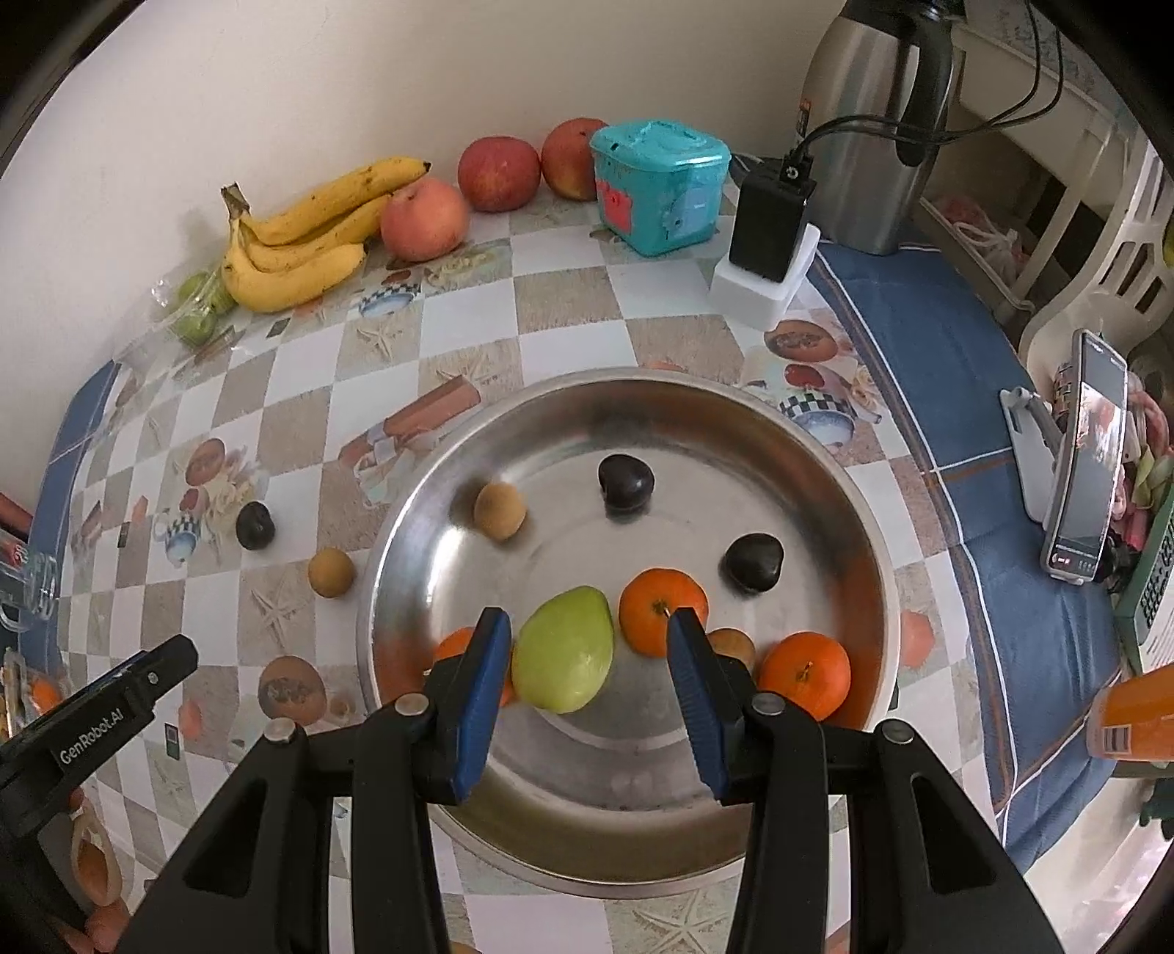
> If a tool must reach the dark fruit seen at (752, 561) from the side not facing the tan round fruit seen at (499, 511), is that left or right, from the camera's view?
Right.
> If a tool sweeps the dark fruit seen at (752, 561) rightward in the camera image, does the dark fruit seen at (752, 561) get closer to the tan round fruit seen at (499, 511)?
No.
